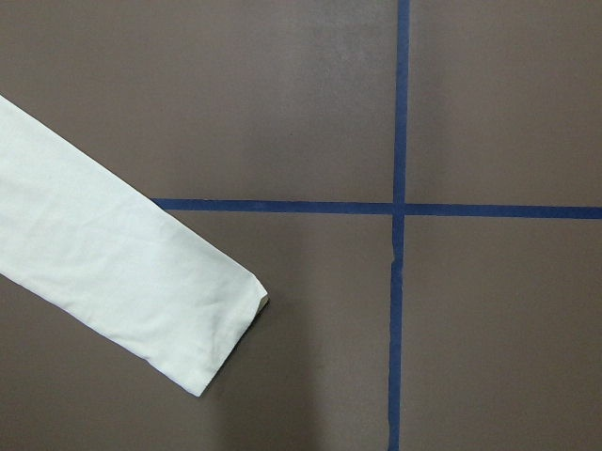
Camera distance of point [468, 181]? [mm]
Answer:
It's 369 mm away.
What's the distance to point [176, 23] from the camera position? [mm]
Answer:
Point [176, 23] sits about 396 mm away.
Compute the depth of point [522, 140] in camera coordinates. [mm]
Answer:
Close to 366 mm.
